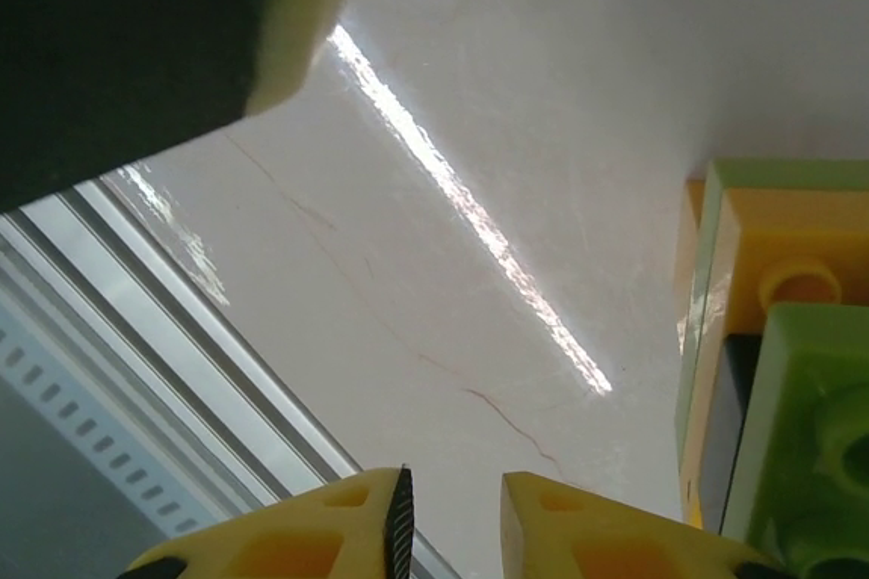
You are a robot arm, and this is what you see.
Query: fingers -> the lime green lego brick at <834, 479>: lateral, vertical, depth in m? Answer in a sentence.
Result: For the jaws to reach the lime green lego brick at <834, 479>, they need to travel 0.043 meters right, 0.022 meters up and 0.018 meters back.
